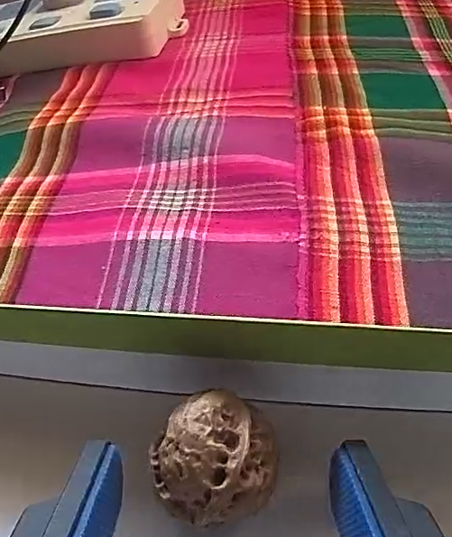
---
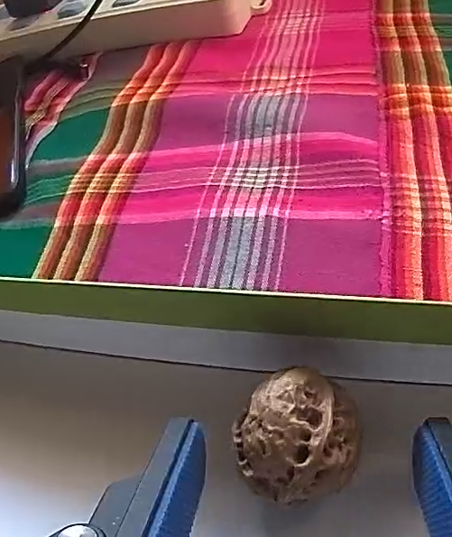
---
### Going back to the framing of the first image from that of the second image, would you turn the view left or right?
right

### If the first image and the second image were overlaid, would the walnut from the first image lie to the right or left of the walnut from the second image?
left

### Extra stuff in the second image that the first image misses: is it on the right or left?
left

